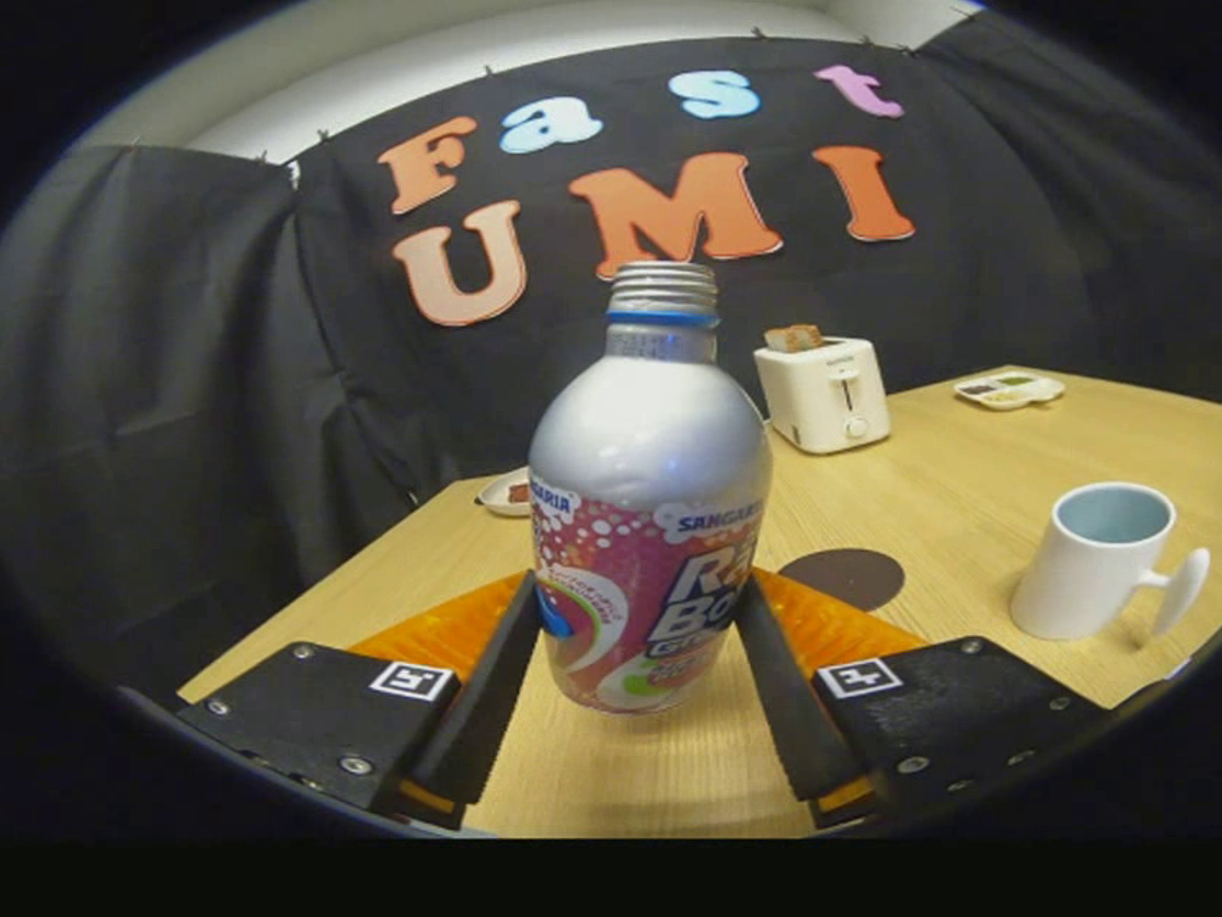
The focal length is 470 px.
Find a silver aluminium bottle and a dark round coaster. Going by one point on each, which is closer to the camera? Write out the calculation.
Silver aluminium bottle: at (647, 452), depth: about 10.1 cm
Dark round coaster: at (851, 574), depth: about 28.8 cm
Compare the depths: 10.1 < 28.8
Closer: silver aluminium bottle
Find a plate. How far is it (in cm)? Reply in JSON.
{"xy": [493, 495], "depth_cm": 68.7}
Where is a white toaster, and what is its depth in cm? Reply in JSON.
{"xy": [825, 394], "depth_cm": 54.2}
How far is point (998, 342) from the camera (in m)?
0.744
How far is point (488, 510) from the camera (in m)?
0.668
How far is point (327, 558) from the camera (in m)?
0.892
